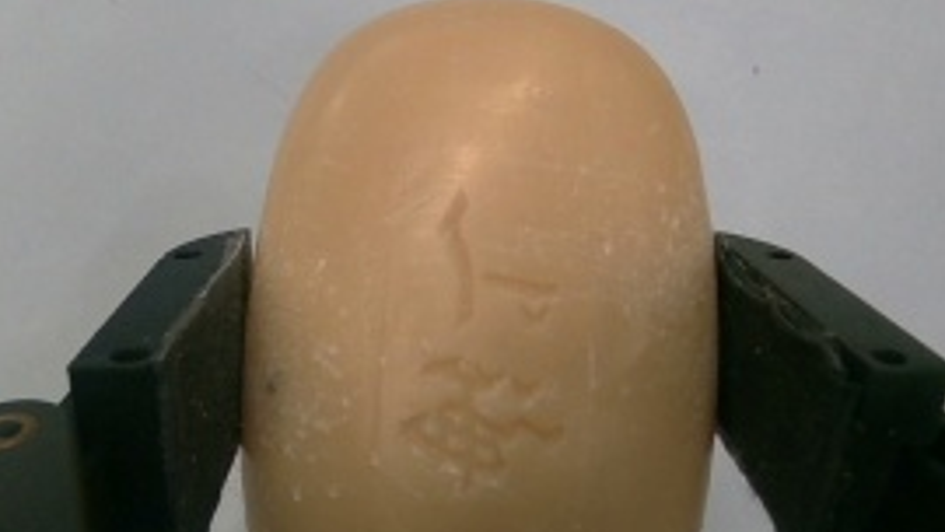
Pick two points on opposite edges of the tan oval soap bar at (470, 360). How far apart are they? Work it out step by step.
True size ≈ 5.6 cm
Opposite edges: (250, 360), (712, 360)
Size in pixels = 712 - 250 = 462 px
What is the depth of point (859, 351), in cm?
7.3
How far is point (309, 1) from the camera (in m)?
0.173
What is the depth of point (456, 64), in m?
0.091
